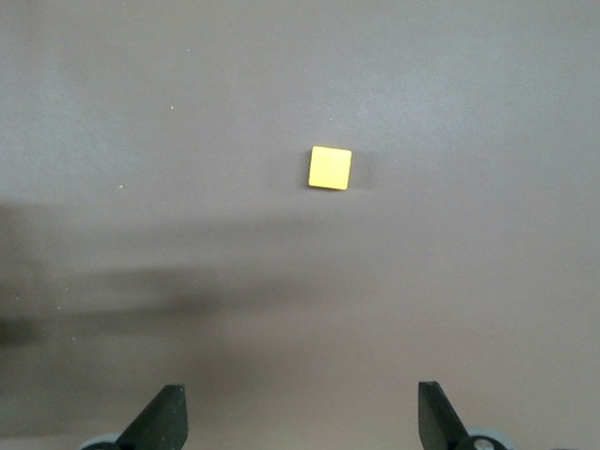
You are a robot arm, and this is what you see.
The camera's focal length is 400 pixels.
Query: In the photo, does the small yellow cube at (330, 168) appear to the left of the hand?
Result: no
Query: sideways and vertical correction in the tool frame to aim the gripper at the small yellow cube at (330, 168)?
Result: Shift 2 cm right and 12 cm up.
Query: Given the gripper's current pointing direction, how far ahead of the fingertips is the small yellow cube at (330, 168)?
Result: 37 cm in the pointing direction.
